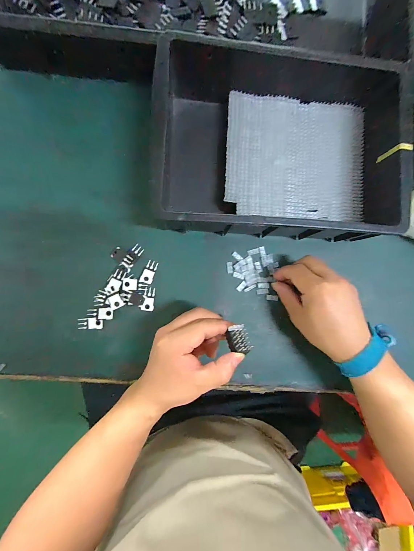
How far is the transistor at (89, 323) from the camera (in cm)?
30.4
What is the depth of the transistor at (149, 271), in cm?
31.6
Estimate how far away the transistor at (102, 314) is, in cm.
30.2
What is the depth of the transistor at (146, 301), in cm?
31.4
